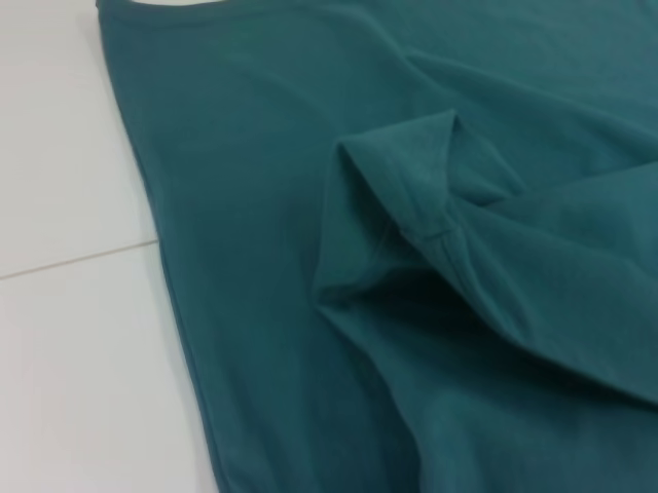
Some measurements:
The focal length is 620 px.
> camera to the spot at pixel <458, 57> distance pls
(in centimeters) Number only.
39.8
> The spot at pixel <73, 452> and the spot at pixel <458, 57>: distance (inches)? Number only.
12.4
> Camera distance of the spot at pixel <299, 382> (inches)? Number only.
9.5
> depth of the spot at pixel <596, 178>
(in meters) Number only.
0.316
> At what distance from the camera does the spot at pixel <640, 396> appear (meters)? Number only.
0.236
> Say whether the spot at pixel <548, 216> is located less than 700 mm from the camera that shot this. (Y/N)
Y
